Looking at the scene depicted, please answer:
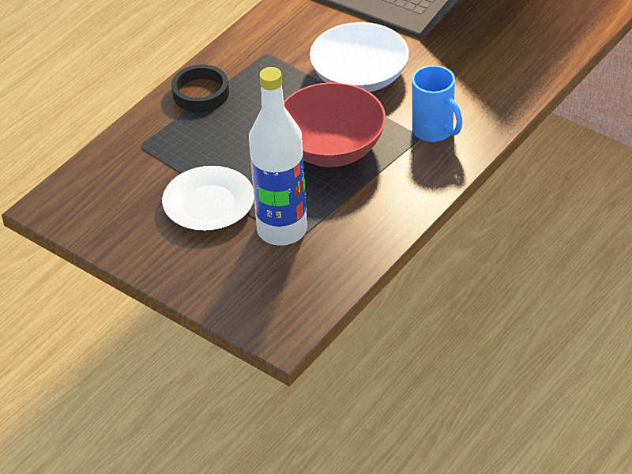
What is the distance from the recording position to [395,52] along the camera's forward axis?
2.729m

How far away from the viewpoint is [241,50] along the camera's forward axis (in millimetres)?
2787

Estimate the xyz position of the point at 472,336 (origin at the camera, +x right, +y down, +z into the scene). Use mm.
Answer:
(301, 192, 3152)

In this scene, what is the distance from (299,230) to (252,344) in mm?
216

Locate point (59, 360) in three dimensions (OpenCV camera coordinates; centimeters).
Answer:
(-49.2, 23.7, 315.0)

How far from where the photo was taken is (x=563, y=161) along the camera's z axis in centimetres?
348.6

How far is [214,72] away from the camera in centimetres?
271.6

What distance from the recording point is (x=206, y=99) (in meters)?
2.662

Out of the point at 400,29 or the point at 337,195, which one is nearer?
the point at 337,195

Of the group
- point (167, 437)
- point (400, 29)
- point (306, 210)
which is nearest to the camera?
point (306, 210)

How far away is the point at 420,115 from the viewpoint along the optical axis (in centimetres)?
257.6

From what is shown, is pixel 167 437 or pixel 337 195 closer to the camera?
pixel 337 195

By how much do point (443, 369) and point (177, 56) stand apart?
1106 mm

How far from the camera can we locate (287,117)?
2319 mm

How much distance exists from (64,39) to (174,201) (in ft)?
4.708

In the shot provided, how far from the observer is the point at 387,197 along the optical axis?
2.524 m

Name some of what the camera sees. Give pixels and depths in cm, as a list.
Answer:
- bowl (359, 55): 275.4 cm

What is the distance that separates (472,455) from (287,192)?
0.800 meters
